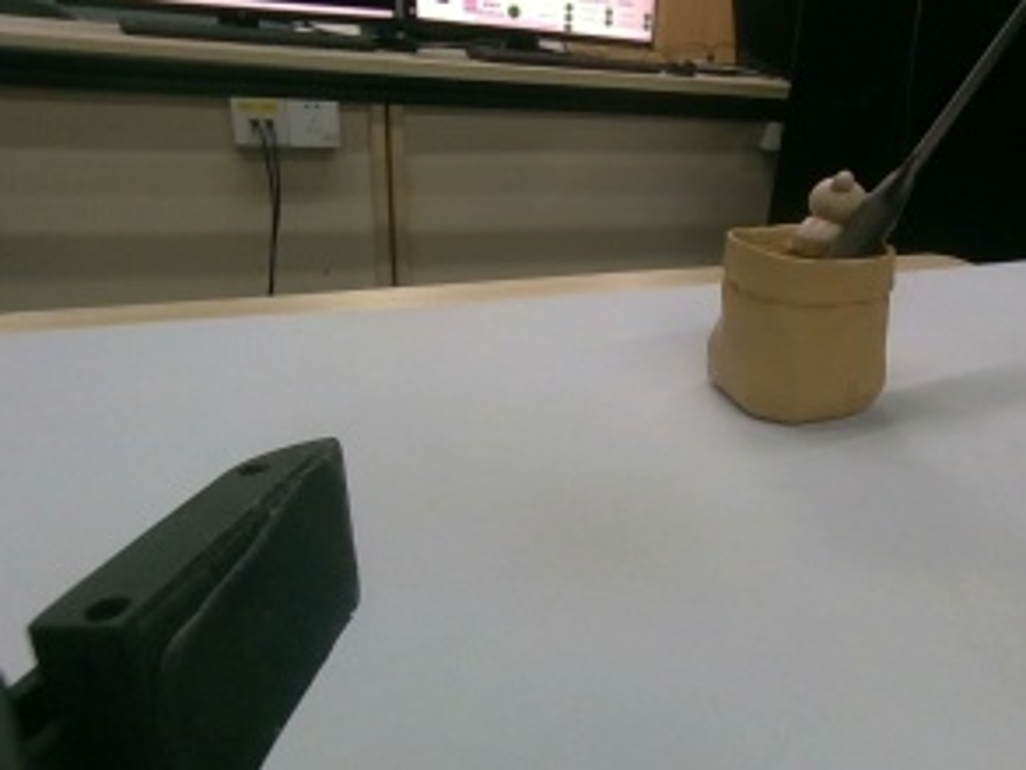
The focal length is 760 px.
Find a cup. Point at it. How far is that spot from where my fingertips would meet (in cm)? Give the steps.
Where the fingertips would meet: at (692, 471), depth ~ 11.4 cm
Cup: at (800, 334), depth ~ 32.8 cm
Ahead = object depth - fingertip depth = 32.8 - 11.4 = 21.4 cm
Right of the fingertips ~ 6.5 cm
Down from the fingertips ~ -4.5 cm
Straight-line distance = sqrt(ahead**2 + right**2 + down**2) = sqrt(21.4**2 + 6.5**2 + (-4.5)**2) = 22.8 cm
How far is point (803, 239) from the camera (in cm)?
36.2
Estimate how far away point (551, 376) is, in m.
0.372
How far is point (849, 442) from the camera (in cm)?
34.0
